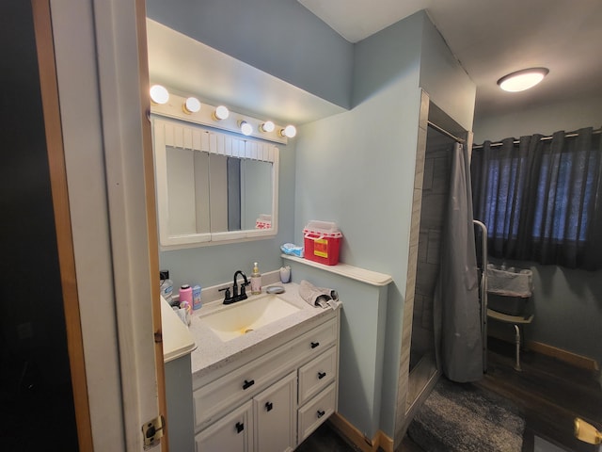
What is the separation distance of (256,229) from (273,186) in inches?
12.9

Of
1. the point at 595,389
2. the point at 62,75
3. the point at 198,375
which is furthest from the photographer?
the point at 595,389

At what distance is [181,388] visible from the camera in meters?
0.75

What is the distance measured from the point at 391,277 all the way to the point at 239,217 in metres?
1.00

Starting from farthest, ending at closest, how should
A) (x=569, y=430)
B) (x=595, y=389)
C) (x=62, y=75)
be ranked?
(x=595, y=389)
(x=569, y=430)
(x=62, y=75)

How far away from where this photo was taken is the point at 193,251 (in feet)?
4.47

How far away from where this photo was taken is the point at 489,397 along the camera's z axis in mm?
1736

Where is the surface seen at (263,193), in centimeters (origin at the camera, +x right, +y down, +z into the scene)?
(-26, -23, 164)

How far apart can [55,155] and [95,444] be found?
1.54 ft

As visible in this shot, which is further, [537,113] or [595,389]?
[537,113]

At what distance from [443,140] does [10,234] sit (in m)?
2.38

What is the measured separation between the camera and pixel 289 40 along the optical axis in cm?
110

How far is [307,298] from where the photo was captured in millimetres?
1469

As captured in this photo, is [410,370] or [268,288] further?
[410,370]

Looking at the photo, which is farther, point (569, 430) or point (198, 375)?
point (569, 430)

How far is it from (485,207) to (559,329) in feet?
4.20

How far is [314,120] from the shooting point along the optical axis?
1.65 m

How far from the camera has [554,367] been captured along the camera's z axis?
2.06 meters

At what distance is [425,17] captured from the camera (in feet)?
3.79

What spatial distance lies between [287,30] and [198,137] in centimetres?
69

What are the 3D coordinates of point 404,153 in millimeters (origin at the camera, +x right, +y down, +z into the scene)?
(544, -381, 1226)

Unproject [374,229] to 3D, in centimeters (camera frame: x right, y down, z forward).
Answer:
(44, 2, 138)

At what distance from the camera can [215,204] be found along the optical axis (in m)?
1.42
